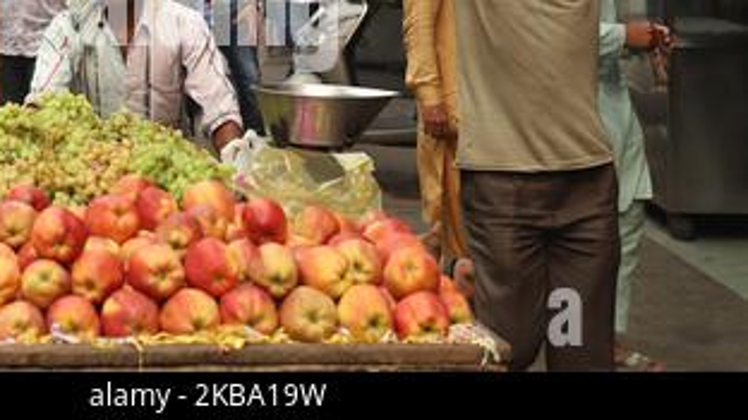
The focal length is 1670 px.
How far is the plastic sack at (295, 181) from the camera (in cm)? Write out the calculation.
Edge pixels: (227, 162), (379, 188)
Actual span ≈ 40.7 cm
Apparent span = √((379 - 227)² + (188 - 162)²) = 154 px
Distance = focal length × actual span / apparent span = 1670 × 40.7 / 154 = 441.4 cm
